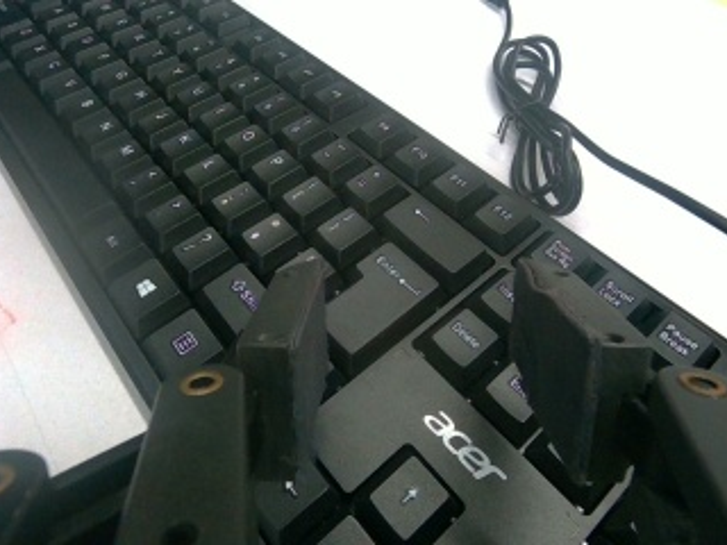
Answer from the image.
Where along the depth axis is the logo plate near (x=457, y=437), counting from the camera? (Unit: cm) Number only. 12.0
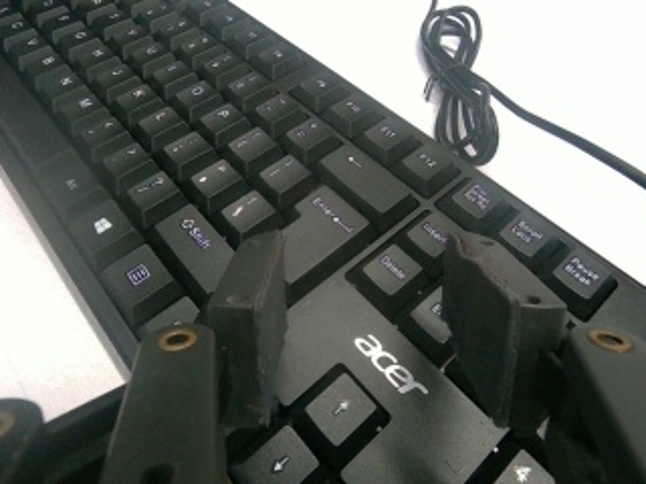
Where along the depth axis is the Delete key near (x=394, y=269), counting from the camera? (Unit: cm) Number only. 13.0
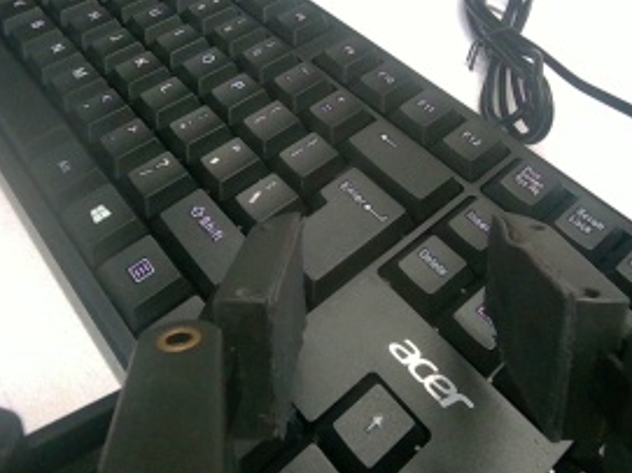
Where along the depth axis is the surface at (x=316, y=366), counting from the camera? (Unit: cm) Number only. 12.1
